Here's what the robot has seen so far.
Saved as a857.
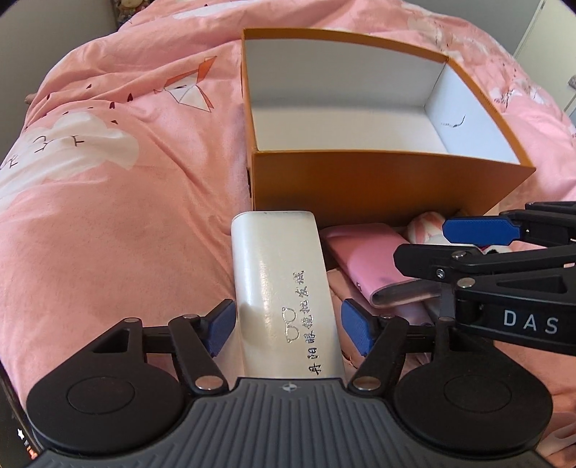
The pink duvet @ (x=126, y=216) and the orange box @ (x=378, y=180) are 0.190 m apart.
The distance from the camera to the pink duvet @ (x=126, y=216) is 0.170 m.
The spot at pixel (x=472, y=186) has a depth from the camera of 0.219 m.
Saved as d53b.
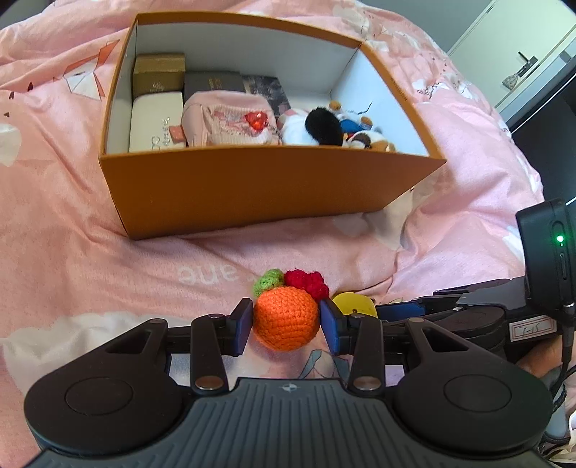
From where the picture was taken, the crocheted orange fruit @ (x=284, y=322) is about 0.132 m away.
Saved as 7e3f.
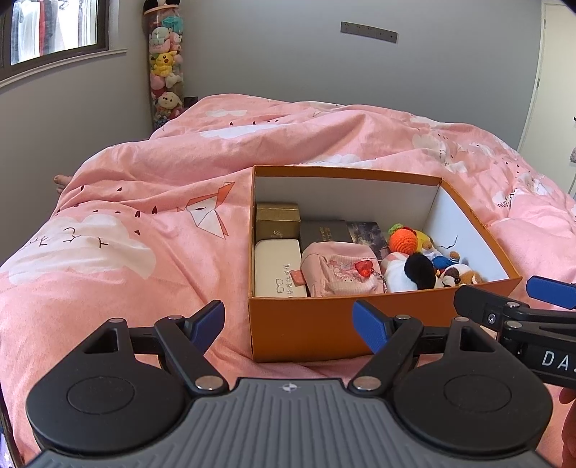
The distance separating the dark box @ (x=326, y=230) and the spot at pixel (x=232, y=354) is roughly 0.212 m.
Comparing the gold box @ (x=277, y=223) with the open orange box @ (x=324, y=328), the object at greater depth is the gold box.
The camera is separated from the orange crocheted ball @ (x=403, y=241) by 0.348 m.
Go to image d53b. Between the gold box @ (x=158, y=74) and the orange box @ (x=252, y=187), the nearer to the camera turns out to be the orange box.
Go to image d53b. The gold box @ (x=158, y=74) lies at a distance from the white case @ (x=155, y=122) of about 0.060 m.
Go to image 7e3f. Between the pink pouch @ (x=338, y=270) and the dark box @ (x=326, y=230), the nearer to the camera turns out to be the pink pouch.
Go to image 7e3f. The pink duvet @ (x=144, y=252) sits 0.293 m from the camera.
